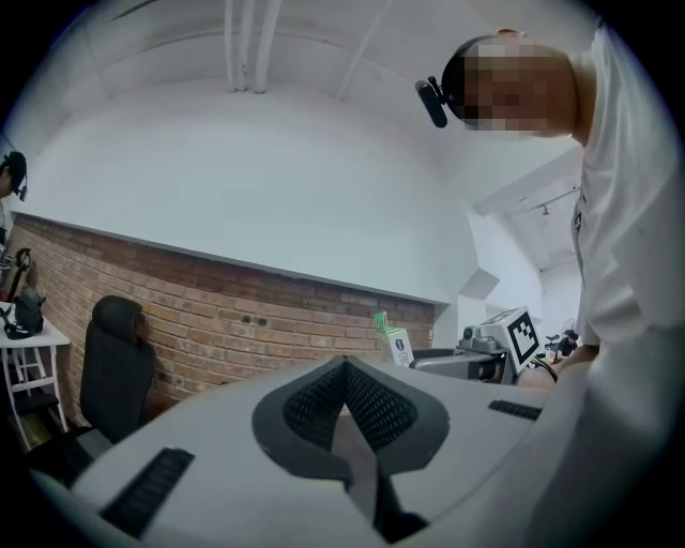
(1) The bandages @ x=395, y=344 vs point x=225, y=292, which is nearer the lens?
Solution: the bandages @ x=395, y=344
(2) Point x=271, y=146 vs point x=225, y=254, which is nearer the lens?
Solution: point x=225, y=254
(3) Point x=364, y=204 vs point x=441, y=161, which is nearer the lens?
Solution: point x=364, y=204
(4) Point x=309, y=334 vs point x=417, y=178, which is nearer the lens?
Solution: point x=309, y=334
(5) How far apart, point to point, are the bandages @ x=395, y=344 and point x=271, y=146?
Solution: 1079 mm
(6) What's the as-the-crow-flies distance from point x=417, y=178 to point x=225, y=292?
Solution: 1512 mm
